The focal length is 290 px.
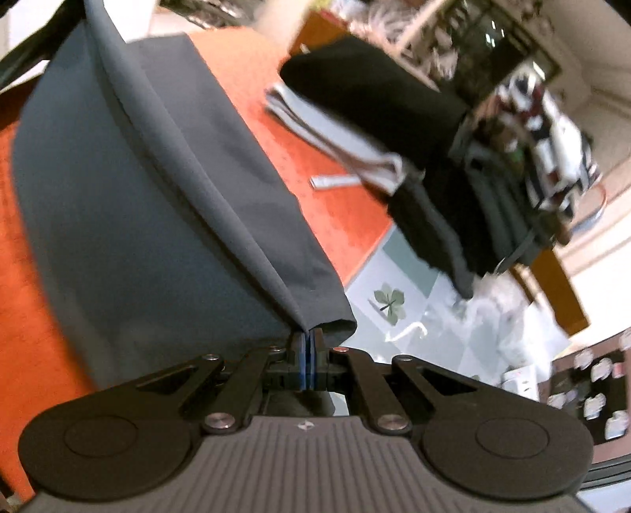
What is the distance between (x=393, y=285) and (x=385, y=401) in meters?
0.32

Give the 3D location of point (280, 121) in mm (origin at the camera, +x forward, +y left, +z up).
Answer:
(415, 42, 224)

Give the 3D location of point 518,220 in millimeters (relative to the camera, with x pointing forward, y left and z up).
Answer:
(323, -286, 63)

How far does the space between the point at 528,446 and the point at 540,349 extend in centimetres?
53.6

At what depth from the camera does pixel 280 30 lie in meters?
1.99

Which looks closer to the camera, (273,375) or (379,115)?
(273,375)

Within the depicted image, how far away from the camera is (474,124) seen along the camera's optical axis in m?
0.32

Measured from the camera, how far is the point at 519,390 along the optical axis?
14.19 inches

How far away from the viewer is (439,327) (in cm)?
38.3

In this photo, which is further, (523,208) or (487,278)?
(487,278)

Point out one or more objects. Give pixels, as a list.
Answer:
- orange mat [23, 245]

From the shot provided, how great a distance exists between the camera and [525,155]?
279mm

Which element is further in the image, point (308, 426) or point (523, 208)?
point (523, 208)

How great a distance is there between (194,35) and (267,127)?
0.34m

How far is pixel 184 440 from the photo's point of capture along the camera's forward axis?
1.86 inches

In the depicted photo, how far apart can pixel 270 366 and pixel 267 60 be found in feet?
2.01

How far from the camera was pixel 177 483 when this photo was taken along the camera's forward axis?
0.119 feet

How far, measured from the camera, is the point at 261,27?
204.0 centimetres
